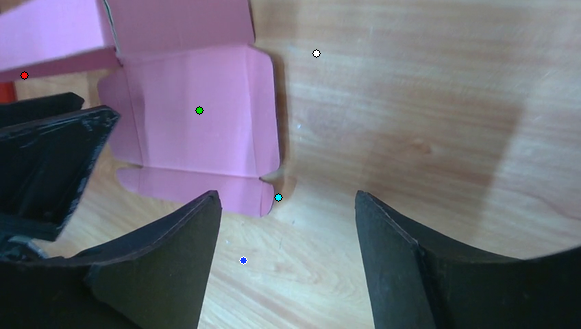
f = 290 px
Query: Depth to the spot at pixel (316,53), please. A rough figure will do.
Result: The camera is 15 cm from the spot at pixel (316,53).
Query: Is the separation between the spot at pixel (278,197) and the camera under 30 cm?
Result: Yes.
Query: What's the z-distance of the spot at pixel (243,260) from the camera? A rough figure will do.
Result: 21 cm or so.
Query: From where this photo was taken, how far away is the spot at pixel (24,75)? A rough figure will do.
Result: About 16 cm from the camera.
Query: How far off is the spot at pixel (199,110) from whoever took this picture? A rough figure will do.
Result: Somewhere near 20 cm.
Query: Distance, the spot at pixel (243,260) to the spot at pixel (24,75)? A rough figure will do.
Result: It comes to 17 cm.
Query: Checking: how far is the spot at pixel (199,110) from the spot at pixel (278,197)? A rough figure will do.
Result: Estimated: 8 cm.
